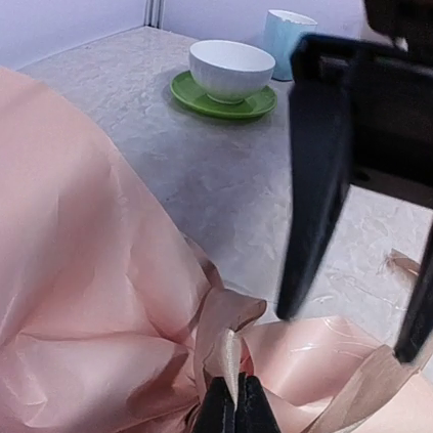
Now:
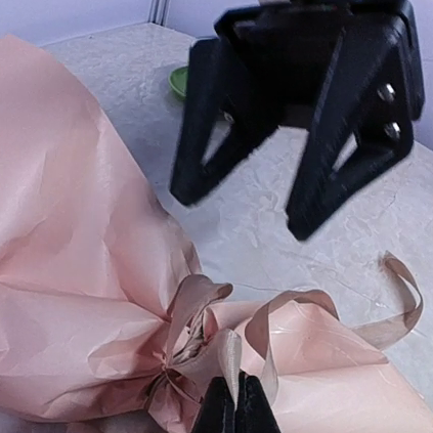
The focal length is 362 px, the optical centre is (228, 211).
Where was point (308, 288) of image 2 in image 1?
[329, 298]
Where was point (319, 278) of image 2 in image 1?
[339, 287]
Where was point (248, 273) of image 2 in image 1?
[267, 288]
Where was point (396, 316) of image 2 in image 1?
hidden
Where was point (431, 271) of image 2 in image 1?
out of view
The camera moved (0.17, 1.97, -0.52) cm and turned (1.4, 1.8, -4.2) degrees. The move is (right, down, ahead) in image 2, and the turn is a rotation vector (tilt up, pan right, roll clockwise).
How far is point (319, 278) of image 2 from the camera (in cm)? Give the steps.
Match in image 1: (339, 287)
Lens distortion: too large to triangulate
Estimated depth ≈ 29.2 cm
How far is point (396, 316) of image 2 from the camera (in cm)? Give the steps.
Match in image 1: hidden, so can't triangulate
Estimated depth ≈ 28.0 cm
